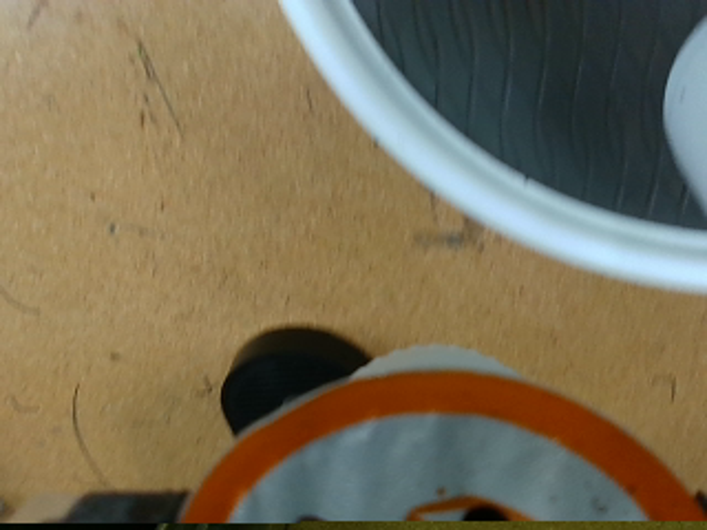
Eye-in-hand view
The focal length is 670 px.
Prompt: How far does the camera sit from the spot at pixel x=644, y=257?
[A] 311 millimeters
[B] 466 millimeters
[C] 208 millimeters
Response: [C]

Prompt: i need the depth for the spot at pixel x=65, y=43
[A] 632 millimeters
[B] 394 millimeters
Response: [B]

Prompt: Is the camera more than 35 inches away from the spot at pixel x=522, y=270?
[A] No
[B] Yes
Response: [A]

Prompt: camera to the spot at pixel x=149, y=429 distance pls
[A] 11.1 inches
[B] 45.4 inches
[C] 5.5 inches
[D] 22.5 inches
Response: [D]

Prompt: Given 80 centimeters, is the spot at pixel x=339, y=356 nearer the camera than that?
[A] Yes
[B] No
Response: [A]

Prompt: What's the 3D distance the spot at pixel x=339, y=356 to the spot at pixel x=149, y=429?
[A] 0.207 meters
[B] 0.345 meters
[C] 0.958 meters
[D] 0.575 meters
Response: [A]

